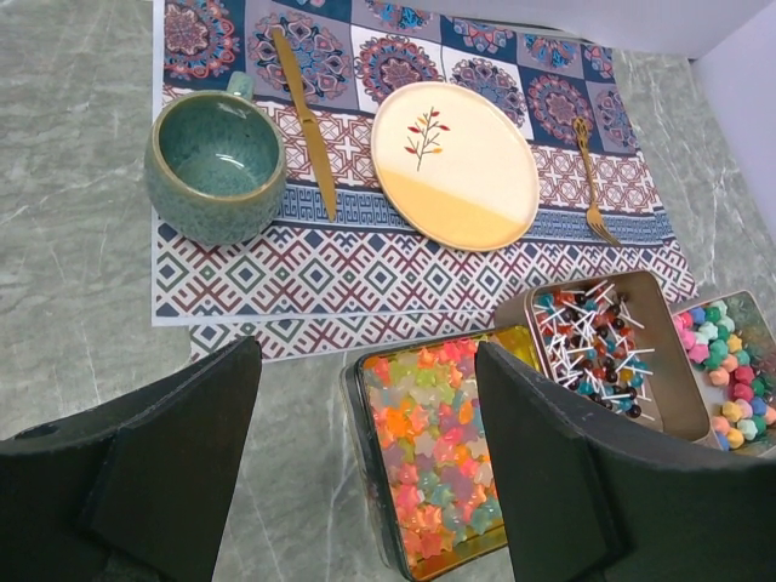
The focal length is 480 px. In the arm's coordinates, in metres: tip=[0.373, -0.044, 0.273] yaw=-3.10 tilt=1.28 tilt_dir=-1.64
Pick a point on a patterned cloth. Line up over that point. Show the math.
Patterned cloth: at (319, 285)
Spot straight below the gripper: (262, 427)
Offset right in the image ~ 0.036 m
Offset up in the image ~ 0.125 m
Image right, in the arm's axes = (cos(yaw), sin(yaw)) = (cos(-3.10), sin(-3.10)) = (-0.999, -0.042)
Image up, in the arm's axes = (-sin(yaw), cos(yaw)) = (0.042, -0.999)
Move = offset right * image right + offset up * image up = 0.036 * (-0.999, -0.042) + 0.125 * (0.042, -0.999) = (-0.031, -0.126) m
New position = tip + move = (0.373, -0.044) + (-0.031, -0.126) = (0.342, -0.170) m
Distance to move = sqrt((-0.031)**2 + (-0.126)**2) = 0.130 m
Lined up already (within 0.02 m)? 0.130 >= 0.02, so no
